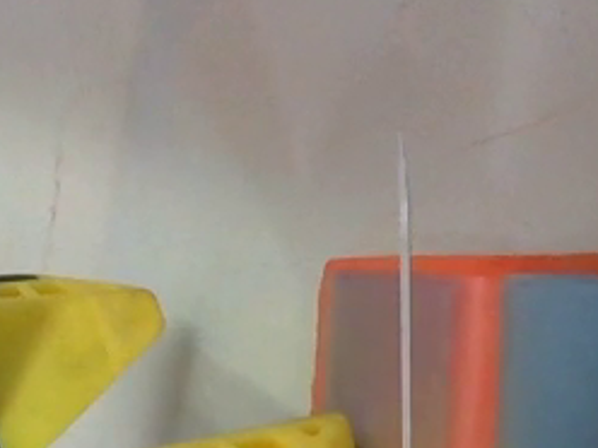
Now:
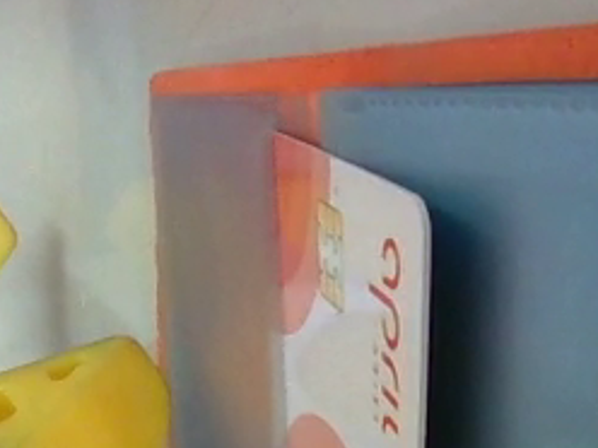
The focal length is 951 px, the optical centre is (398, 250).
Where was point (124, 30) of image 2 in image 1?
[307, 200]
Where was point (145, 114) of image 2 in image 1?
[317, 264]
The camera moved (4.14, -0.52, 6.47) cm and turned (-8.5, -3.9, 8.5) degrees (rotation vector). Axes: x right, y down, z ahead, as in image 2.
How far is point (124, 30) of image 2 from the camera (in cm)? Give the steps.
Same point in image 1: (307, 200)
Lens distortion: small
With the camera's turn undone = (307, 200) rotated by (8.5, 3.9, -8.5) degrees = (354, 67)
Disparity in x = 354 - 124 = 230 px
Pixels from centre = 354 - 398 = -44 px
Depth = (focal length × move right - pixels from centre × move ahead) / disparity = (951 × 4.14 - (-44) × 6.47) / 230 = (3937.14 - (-284.68)) / 230 = 4221.82 / 230 = 18.4 cm
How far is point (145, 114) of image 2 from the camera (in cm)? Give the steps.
Same point in image 1: (317, 264)
Lens distortion: small
With the camera's turn undone = (317, 264) rotated by (8.5, 3.9, -8.5) degrees = (374, 130)
Disparity in x = 374 - 145 = 229 px
Pixels from centre = 374 - 398 = -24 px
Depth = (focal length × move right - pixels from centre × move ahead) / disparity = (951 × 4.14 - (-24) × 6.47) / 229 = (3937.14 - (-155.28)) / 229 = 4092.42 / 229 = 17.9 cm
